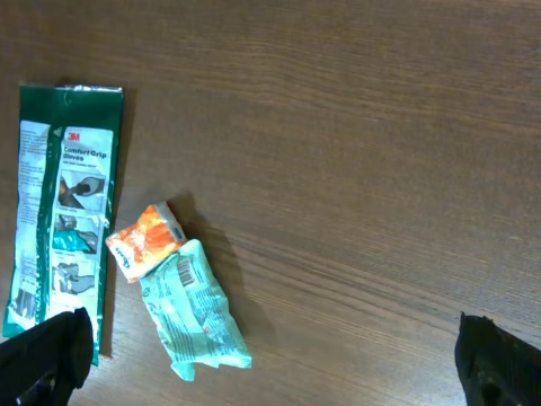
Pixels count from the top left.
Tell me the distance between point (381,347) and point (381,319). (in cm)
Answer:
2.6 centimetres.
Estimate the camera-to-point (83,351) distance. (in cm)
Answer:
9.5 centimetres.
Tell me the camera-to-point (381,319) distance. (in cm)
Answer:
32.9 centimetres.
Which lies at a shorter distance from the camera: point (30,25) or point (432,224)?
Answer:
Point (432,224).
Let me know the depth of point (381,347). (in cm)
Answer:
33.0 centimetres.
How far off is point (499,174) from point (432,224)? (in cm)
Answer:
6.7 centimetres.
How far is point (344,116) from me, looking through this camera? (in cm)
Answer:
33.2 centimetres.
